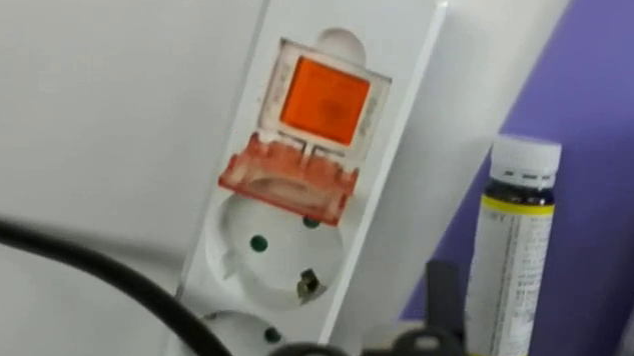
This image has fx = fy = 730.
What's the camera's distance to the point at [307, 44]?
21 cm, roughly.
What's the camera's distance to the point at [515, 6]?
24 cm, roughly.
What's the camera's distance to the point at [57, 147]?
27 cm, roughly.
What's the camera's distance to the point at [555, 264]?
25 cm, roughly.
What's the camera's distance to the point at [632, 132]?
24 cm, roughly.
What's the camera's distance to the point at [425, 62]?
20 cm, roughly.
